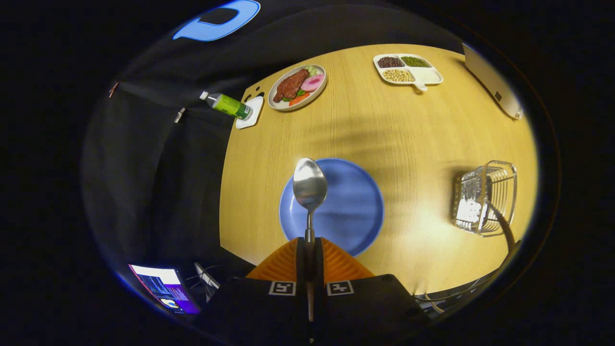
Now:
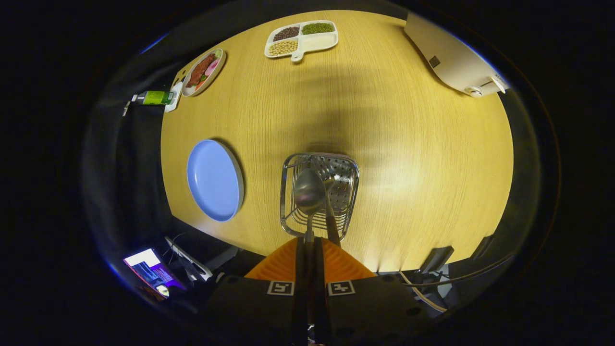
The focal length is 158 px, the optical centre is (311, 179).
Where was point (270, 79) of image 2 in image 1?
[398, 105]
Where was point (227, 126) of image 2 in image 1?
[351, 147]
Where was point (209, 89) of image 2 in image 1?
[312, 106]
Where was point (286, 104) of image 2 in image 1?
[424, 130]
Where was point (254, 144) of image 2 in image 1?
[396, 168]
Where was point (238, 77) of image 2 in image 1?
[354, 98]
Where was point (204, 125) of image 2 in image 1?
[310, 144]
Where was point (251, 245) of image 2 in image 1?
hidden
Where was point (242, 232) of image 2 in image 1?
hidden
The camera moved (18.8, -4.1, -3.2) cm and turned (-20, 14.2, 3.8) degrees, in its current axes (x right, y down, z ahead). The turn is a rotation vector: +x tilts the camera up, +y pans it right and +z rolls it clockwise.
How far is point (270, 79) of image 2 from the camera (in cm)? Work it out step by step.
Same point in image 1: (398, 105)
Lens distortion: too large to triangulate
Estimated depth ≈ 24.5 cm
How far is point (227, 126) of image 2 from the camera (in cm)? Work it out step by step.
Same point in image 1: (351, 147)
Lens distortion: too large to triangulate
Estimated depth ≈ 29.7 cm
